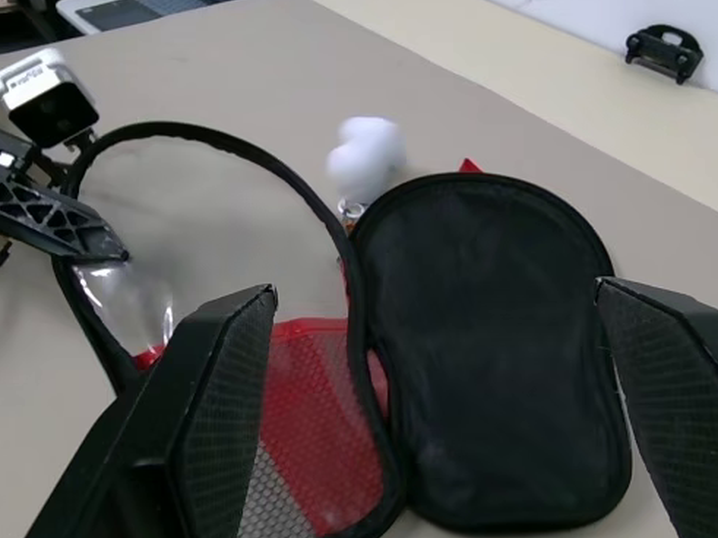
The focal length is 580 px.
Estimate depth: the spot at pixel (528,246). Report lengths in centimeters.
39.5

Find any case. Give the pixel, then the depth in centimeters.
(486,326), 34.6 centimeters

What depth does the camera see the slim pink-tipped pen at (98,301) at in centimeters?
not found

